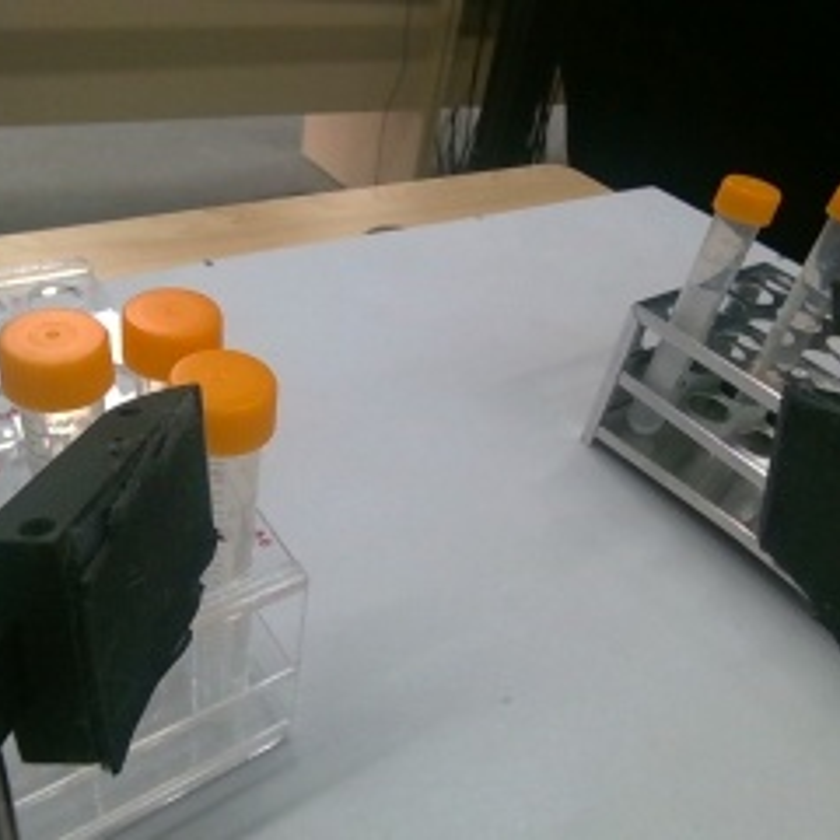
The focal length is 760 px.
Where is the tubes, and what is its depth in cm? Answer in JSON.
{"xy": [173, 344], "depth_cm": 15.4}
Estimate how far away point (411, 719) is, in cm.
22.9
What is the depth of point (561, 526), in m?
0.305
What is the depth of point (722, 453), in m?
0.291
